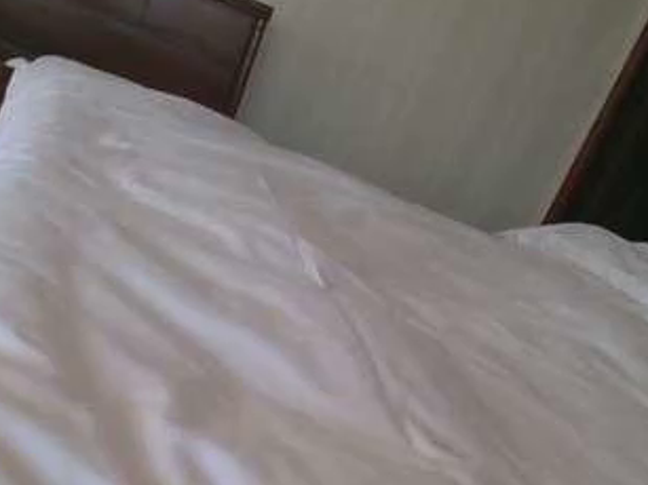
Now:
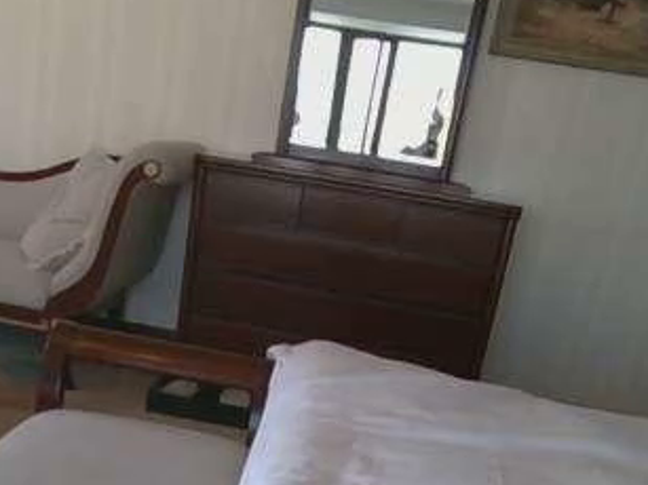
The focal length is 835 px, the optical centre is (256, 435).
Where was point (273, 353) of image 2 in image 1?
[11, 63]
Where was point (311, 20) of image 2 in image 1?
out of view
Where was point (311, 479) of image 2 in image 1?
[62, 133]
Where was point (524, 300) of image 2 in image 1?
[261, 117]
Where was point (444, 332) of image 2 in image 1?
hidden
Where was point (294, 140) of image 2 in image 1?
out of view
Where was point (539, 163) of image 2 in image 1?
out of view
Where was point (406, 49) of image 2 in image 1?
out of view
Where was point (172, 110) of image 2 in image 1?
out of view
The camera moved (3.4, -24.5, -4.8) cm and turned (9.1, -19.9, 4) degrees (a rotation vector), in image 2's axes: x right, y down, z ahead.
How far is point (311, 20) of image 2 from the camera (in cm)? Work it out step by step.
In image 1: out of view, so can't triangulate
Depth by eye ≈ 316.7 cm
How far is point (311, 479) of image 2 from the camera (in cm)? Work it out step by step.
In image 1: (62, 133)
Lens distortion: small
Corrected for the turn = (62, 133) rotated by (-9.1, 19.9, -4) degrees = (343, 285)
Shift in y = 285 - 479 = -194 px
Pixels from centre = 285 - 435 = -150 px
Depth = (focal length × move down - pixels from centre × move ahead) / shift = (835 × (-24.5) - (-150) × (-4.8)) / (-194) = (-20457.5 - 720) / (-194) = -21177.5 / (-194) = 109.2 cm
